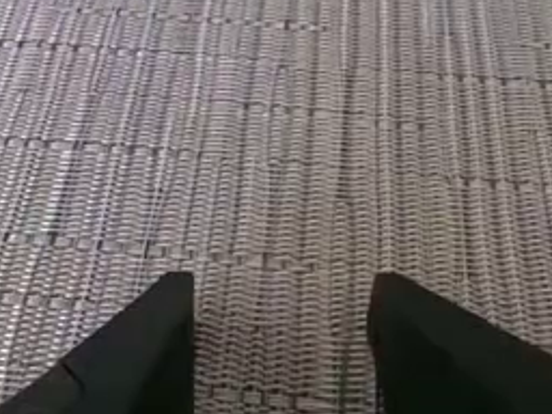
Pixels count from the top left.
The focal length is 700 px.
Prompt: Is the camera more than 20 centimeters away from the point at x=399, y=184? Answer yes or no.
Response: no

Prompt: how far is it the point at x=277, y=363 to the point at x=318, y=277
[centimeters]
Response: Around 2 centimeters.

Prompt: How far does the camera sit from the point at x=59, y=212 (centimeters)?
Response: Around 13 centimeters.

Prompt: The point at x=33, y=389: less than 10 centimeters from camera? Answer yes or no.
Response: yes

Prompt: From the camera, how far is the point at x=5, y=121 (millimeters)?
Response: Maybe 136 millimeters.

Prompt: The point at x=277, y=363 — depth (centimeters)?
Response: The point at x=277, y=363 sits about 12 centimeters away.

